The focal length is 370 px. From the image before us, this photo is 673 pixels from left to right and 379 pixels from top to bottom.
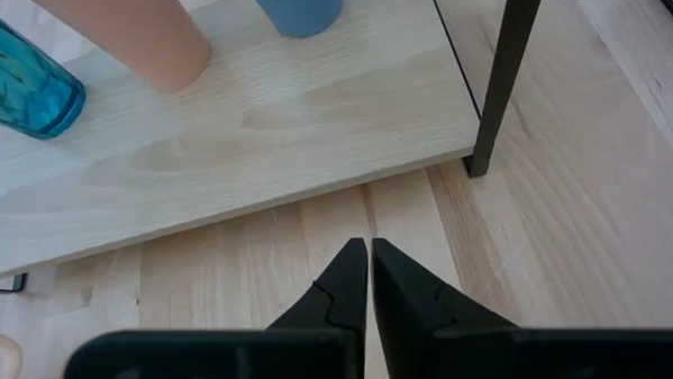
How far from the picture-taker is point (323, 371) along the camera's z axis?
36 millimetres

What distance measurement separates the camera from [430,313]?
2.47 inches

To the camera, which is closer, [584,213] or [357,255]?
[357,255]

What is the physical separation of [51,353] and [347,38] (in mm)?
341

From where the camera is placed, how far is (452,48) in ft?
0.78

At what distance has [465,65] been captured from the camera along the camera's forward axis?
28.1 cm

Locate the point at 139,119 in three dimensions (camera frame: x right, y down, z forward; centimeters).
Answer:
(-15.8, -5.6, 29.1)

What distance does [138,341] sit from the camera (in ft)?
0.11

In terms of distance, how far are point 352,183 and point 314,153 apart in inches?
1.27

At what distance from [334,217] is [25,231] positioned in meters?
0.24

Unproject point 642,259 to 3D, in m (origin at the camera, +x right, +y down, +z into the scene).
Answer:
(0.176, 0.040, 0.207)

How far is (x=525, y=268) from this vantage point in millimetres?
221

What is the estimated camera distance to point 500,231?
0.764 feet

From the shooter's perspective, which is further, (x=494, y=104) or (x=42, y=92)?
(x=42, y=92)

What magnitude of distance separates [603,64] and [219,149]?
10.88 inches

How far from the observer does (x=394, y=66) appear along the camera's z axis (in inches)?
9.59

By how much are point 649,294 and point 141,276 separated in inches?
13.62

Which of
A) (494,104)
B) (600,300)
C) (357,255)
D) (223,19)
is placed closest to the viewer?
(357,255)

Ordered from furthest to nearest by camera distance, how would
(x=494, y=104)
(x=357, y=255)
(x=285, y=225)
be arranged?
1. (x=285, y=225)
2. (x=494, y=104)
3. (x=357, y=255)

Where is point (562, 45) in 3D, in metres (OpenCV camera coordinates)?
(0.166, -0.105, 0.266)

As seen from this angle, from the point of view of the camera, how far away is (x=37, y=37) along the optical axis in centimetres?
45.9

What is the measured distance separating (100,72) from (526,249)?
375mm

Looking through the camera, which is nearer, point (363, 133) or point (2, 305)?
point (363, 133)
